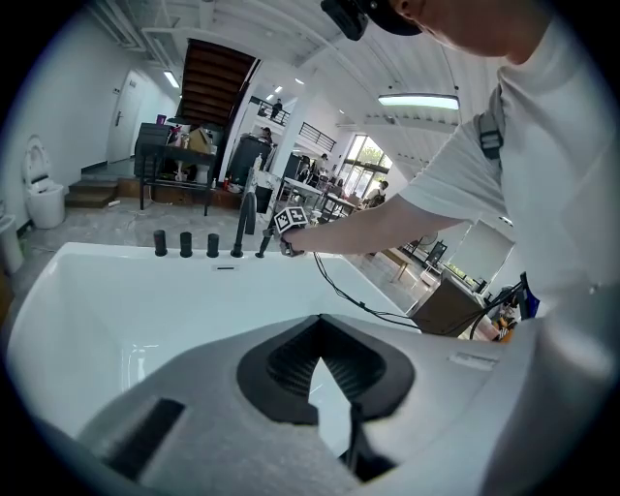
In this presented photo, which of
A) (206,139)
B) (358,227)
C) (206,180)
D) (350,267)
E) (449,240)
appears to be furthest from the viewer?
(449,240)

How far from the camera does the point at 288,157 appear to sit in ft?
7.896

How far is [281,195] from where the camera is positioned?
2997 mm

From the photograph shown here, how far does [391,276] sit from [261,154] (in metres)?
3.282

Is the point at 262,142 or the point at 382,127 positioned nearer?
the point at 262,142

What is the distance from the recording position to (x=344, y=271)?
92.9 cm

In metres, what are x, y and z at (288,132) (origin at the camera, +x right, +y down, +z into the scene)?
(-0.463, -1.990, 2.165)

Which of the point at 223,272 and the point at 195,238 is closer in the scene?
the point at 223,272

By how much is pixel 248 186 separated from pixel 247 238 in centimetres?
91.8

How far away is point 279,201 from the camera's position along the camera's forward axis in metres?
3.064

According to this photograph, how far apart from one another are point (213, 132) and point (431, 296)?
436.0cm

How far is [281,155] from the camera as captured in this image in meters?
2.322

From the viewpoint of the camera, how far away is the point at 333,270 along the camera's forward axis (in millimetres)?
914

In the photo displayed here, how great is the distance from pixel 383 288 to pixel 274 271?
2.013m

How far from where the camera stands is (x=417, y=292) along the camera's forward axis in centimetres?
250.8

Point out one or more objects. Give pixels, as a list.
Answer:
- bathtub [117,292]

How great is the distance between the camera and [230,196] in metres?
2.284

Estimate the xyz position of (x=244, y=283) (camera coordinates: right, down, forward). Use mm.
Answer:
(-299, 160, 580)
